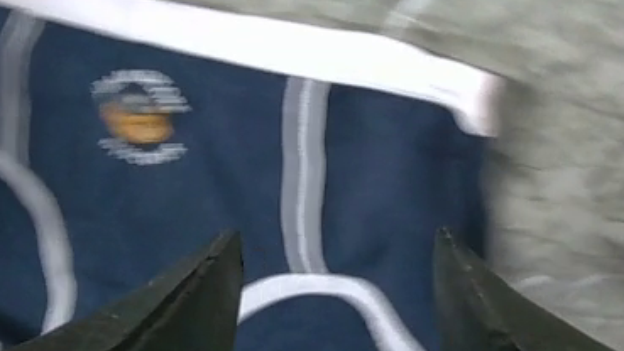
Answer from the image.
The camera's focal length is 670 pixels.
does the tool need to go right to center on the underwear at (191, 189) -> No
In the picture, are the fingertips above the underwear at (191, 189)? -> No
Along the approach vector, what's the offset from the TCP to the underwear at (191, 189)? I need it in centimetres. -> 6.9
